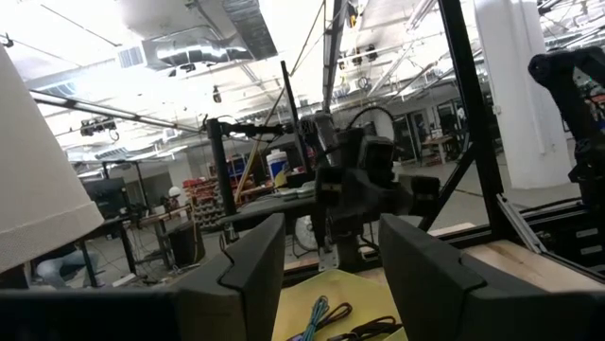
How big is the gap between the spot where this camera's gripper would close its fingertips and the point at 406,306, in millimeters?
36

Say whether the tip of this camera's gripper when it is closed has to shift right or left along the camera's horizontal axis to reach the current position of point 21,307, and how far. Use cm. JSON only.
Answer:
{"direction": "left", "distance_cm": 4.3}

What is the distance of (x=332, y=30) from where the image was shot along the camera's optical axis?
337.2 centimetres

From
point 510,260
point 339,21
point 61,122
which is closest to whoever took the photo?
point 510,260

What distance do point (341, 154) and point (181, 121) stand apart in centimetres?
508.6

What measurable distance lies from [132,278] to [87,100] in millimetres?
2491

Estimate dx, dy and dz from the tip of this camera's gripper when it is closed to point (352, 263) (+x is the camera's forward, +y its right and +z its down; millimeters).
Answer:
(647, 106, 203)

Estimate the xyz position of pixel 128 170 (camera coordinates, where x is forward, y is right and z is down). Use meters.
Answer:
(4.642, -2.700, -0.040)

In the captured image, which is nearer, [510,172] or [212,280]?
[212,280]

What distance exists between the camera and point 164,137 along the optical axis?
4.95m

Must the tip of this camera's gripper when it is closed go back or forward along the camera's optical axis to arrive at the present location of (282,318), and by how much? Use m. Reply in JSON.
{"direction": "forward", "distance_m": 0.416}

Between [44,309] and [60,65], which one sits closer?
[44,309]

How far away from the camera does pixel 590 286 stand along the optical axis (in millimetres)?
470

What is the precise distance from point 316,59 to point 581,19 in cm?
385.6

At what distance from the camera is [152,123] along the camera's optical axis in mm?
4785

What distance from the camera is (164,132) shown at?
4.93 m

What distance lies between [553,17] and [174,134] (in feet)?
19.64

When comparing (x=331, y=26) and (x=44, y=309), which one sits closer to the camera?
(x=44, y=309)

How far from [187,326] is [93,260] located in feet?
14.02

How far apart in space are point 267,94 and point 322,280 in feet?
15.56

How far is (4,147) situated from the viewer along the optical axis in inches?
5.45

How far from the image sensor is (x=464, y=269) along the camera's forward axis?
0.07 meters

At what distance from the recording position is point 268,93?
5038 millimetres

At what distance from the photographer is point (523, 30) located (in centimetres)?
323.8

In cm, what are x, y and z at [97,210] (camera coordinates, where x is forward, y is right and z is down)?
(19.6, -13.4, 2.4)

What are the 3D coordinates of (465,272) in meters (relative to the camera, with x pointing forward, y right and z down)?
(0.064, 0.034, 0.021)

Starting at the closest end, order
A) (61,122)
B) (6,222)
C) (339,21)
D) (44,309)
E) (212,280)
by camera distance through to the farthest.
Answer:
(44,309) < (212,280) < (6,222) < (339,21) < (61,122)
